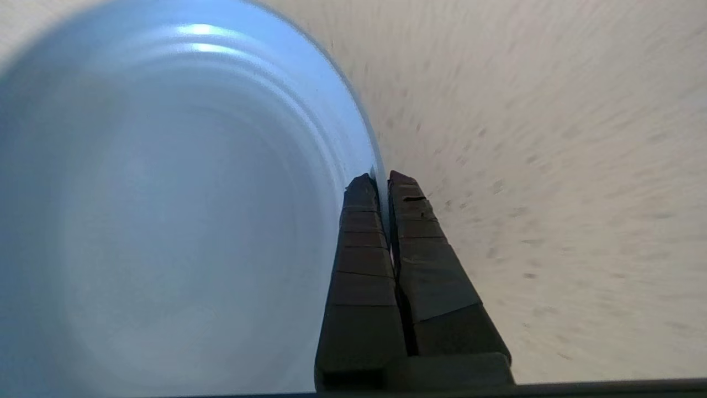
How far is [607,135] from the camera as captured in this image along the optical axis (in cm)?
14.7

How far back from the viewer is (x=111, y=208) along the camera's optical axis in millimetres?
174

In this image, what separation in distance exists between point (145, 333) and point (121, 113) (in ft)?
0.35

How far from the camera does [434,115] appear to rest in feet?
0.53

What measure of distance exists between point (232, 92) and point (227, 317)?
103 millimetres

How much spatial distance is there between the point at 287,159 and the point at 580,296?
13.5 cm

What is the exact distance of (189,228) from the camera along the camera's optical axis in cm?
16.8

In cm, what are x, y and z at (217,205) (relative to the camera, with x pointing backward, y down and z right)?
(-16.7, 0.1, -6.4)

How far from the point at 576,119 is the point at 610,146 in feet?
0.06

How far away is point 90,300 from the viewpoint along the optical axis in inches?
6.60

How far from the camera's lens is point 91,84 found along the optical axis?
0.570 ft

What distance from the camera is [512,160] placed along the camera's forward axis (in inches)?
6.02

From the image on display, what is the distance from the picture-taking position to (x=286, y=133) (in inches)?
6.33

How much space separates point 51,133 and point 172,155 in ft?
0.20

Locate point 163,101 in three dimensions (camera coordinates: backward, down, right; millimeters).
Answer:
(-173, -50, -93)

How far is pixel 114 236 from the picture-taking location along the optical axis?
0.566 ft

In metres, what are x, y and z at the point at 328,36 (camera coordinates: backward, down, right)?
(-0.176, -0.082, -0.013)

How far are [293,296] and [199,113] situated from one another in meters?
0.10
